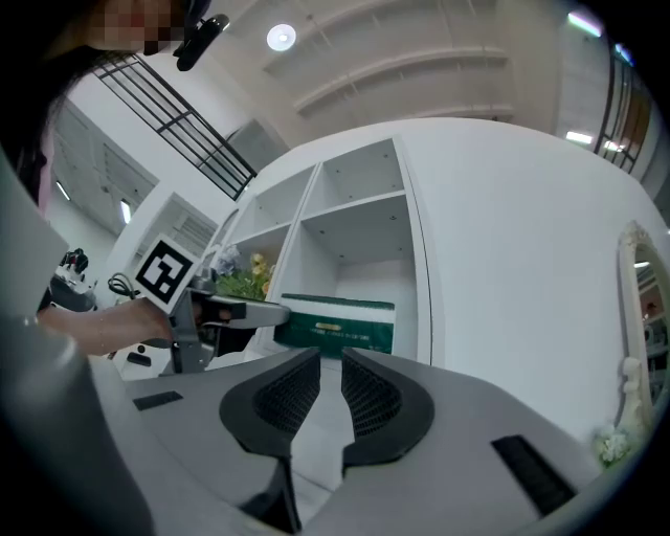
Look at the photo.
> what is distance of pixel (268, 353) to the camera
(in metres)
0.250 m.
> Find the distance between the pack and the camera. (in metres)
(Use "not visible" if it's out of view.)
That's 0.191 m.
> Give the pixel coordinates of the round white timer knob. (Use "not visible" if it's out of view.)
not visible
